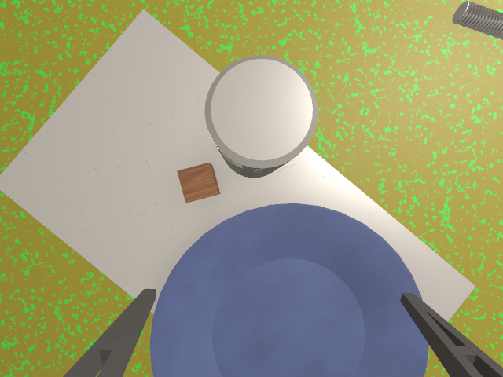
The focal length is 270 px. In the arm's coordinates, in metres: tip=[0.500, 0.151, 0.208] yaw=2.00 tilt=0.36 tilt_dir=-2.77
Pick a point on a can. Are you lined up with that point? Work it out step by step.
Can: pixel (260, 114)
Spot straight below the gripper: (259, 237)
Gap right in the picture ≈ -0.008 m
Gap up in the picture ≈ 0.089 m
Picture right, in the arm's axes = (cos(yaw), sin(yaw)) = (cos(2.00), sin(2.00)) = (-0.416, 0.909)
Picture up, in the arm's axes = (-sin(yaw), cos(yaw)) = (-0.909, -0.416)
Move = gap right × picture right + gap up × picture up = -0.008 × (-0.416, 0.909) + 0.089 × (-0.909, -0.416) = (-0.078, -0.044) m
Goal = tip + move = (0.500, 0.151) + (-0.078, -0.044) = (0.422, 0.107) m
Length of the move = √((-0.078)² + (-0.044)²) = 0.090 m
Lined up (within 0.02 m)? 0.090 ≥ 0.02, so no
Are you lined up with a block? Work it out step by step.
Block: pixel (198, 182)
Spot straight below the gripper: (259, 237)
Gap right in the picture ≈ -0.057 m
Gap up in the picture ≈ 0.053 m
Picture right, in the arm's axes = (cos(yaw), sin(yaw)) = (cos(2.00), sin(2.00)) = (-0.416, 0.909)
Picture up, in the arm's axes = (-sin(yaw), cos(yaw)) = (-0.909, -0.416)
Move = gap right × picture right + gap up × picture up = -0.057 × (-0.416, 0.909) + 0.053 × (-0.909, -0.416) = (-0.024, -0.074) m
Goal = tip + move = (0.500, 0.151) + (-0.024, -0.074) = (0.476, 0.077) m
Length of the move = √((-0.024)² + (-0.074)²) = 0.078 m
Lined up (within 0.02 m)? 0.078 ≥ 0.02, so no
